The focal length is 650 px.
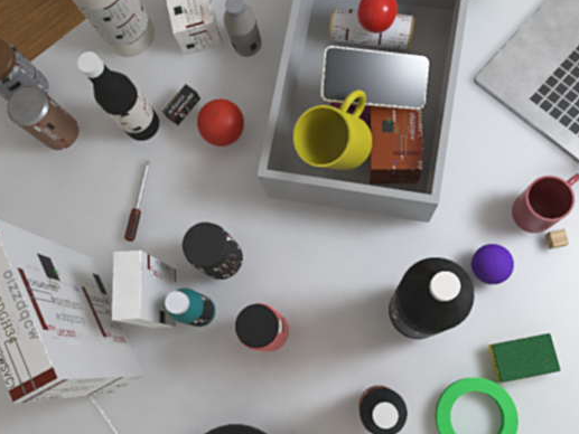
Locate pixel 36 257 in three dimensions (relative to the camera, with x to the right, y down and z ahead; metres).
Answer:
(-0.326, 0.053, 0.832)

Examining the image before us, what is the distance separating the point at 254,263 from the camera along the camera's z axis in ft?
3.37

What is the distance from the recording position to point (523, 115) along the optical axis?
1028mm

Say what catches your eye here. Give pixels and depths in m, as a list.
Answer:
- mug (544, 203): 1.001 m
- jar (212, 251): 0.905 m
- box (190, 6): 1.055 m

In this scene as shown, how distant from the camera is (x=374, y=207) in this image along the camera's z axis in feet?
3.23

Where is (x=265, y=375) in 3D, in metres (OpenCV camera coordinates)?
(-0.036, 0.243, 0.987)

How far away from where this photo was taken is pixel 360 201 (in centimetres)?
96.9

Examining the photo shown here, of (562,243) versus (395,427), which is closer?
(395,427)

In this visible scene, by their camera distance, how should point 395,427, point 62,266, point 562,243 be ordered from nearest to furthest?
point 395,427, point 62,266, point 562,243

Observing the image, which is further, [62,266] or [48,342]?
[62,266]

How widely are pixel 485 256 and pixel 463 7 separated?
14.60 inches

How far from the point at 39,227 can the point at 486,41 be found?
0.80m

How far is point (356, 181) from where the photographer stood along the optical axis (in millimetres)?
1039

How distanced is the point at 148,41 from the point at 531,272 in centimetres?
73.8

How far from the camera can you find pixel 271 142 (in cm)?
94.4

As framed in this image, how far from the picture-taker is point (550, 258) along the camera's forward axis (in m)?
0.98

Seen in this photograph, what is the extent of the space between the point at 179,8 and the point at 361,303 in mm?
558

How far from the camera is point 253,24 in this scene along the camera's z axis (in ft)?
3.40
